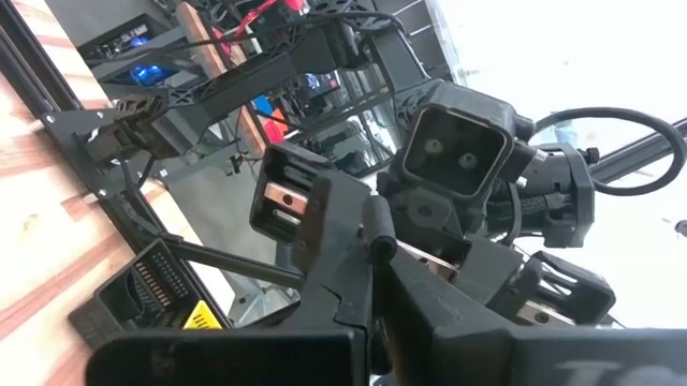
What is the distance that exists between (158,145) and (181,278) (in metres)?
0.195

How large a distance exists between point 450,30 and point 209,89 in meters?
3.669

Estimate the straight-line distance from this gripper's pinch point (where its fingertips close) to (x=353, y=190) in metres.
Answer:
0.062

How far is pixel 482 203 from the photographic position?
0.191 m

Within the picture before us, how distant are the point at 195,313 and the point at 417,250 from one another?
422 mm

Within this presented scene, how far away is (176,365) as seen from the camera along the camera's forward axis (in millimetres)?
35

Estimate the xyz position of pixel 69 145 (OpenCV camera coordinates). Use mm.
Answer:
(-361, -67, 448)

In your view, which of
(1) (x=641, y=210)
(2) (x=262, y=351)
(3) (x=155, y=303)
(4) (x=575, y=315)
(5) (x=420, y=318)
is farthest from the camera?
(1) (x=641, y=210)

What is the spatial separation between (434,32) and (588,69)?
1421mm

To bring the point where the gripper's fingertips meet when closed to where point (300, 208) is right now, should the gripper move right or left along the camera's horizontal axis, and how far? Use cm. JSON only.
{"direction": "left", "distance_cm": 3.6}

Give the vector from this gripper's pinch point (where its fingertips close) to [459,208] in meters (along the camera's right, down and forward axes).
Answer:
(0.053, -0.012, 0.082)

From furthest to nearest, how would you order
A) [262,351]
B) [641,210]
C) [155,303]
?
[641,210], [155,303], [262,351]

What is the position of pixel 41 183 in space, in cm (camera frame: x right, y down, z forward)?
(-36.3, -1.5, 41.0)

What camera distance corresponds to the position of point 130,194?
514 mm

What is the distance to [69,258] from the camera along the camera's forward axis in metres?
0.398

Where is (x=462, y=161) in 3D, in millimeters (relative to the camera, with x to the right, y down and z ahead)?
(60, -18, 181)

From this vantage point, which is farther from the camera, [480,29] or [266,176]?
[480,29]

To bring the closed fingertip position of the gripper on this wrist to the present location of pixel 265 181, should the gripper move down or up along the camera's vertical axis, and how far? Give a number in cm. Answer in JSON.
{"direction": "up", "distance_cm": 2.8}

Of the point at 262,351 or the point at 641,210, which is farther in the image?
the point at 641,210

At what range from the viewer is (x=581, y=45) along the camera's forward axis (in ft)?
8.985

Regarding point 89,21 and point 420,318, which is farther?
point 89,21

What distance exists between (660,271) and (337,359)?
311.0 centimetres

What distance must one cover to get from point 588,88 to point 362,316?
3526 mm

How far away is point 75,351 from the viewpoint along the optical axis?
14.05 inches

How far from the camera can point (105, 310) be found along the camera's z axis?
0.351 m

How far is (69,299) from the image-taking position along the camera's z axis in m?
0.375

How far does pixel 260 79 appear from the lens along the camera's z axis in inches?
18.51
